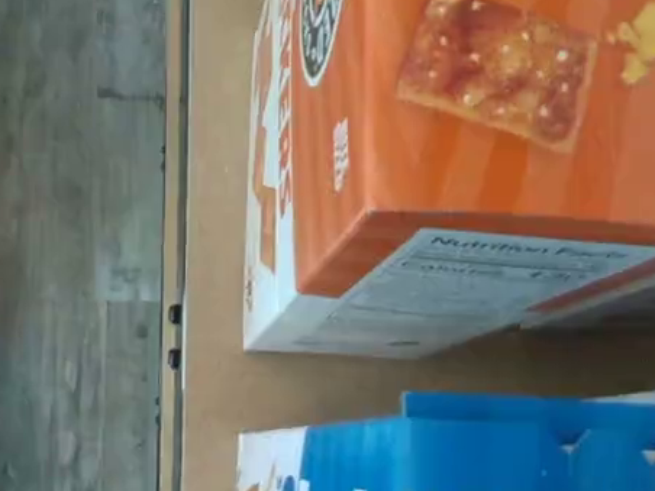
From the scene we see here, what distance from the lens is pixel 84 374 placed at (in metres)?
1.02

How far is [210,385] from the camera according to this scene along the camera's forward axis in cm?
34.0

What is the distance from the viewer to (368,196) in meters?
0.15

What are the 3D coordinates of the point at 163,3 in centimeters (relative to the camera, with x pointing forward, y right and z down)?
(115.1, -21.6, -31.7)

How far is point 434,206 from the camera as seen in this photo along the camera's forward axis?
0.489 feet

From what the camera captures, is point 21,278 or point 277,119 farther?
point 21,278

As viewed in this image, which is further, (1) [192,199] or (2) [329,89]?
(1) [192,199]

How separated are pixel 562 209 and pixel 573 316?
0.638ft

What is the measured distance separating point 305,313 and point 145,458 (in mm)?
821

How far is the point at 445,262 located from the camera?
181mm

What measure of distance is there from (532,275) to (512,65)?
5.3cm

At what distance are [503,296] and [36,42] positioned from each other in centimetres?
101.6

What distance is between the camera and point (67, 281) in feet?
3.42

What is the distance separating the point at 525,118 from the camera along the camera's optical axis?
0.507 feet

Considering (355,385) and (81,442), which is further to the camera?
(81,442)

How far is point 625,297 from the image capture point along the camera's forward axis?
0.29 m

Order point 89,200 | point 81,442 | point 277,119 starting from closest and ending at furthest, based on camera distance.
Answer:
point 277,119 < point 81,442 < point 89,200

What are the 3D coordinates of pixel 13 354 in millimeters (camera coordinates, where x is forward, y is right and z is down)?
(1009, -364, 126)

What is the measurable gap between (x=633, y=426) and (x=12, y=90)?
1062 mm

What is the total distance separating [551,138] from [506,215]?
0.053 feet

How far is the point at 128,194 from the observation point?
1.08 metres

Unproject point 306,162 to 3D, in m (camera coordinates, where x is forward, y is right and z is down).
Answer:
(0.210, -0.005, -0.020)

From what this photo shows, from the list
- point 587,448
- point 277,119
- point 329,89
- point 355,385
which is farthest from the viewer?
point 355,385
